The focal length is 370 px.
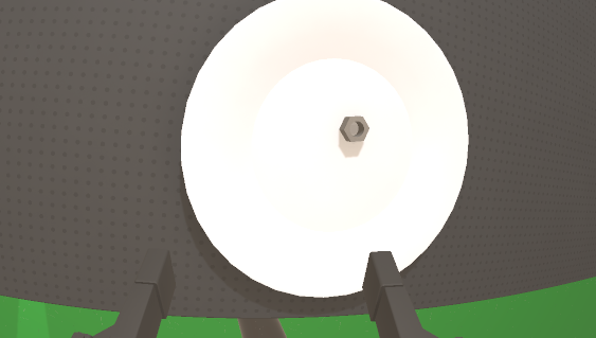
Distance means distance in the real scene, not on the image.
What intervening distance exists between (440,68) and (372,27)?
7.1 cm

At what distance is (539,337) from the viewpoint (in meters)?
1.459

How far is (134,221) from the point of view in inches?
10.32

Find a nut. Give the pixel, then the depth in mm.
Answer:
(360, 132), 292 mm

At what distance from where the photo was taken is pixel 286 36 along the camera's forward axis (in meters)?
0.262

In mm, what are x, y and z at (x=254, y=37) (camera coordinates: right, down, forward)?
(-30, -93, 252)

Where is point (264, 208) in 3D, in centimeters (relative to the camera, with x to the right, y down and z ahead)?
(-2.6, 3.0, 28.3)

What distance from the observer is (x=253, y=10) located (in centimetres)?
26.4

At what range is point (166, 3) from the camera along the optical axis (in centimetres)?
24.5

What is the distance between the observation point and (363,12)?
27.1cm

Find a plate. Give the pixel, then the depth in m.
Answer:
(295, 149), 0.285 m

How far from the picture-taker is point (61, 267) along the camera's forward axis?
249mm

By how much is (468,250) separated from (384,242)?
0.117 m

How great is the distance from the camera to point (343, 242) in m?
0.306
